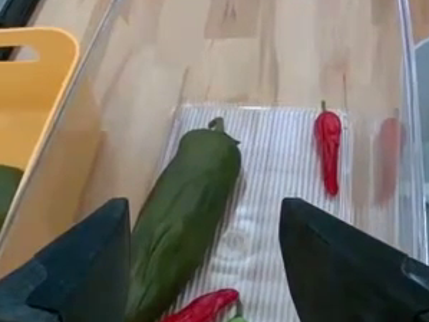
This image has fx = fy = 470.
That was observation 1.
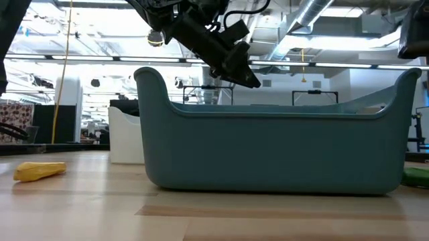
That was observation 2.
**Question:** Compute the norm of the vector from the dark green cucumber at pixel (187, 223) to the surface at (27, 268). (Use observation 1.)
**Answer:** 0.186 m

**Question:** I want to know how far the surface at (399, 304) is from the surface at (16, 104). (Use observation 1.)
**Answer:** 0.343 m

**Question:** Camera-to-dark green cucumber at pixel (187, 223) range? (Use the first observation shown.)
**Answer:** 0.254 m

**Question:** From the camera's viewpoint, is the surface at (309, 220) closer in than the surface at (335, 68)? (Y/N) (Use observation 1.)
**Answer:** Y

